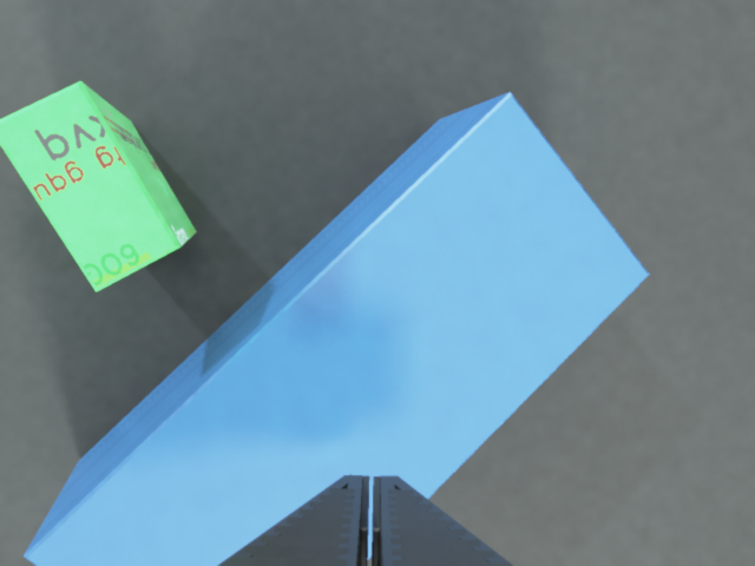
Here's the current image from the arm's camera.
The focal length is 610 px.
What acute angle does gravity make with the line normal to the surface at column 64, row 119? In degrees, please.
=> 0 deg.
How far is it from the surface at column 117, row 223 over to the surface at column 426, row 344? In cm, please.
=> 8.0 cm.
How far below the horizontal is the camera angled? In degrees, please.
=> 75 deg.
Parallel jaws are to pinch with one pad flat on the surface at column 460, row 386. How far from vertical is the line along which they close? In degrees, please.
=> 0 deg.
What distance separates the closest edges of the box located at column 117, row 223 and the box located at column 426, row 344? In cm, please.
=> 2.7 cm.
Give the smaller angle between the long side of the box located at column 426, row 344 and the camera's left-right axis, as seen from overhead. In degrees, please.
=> 43 deg.
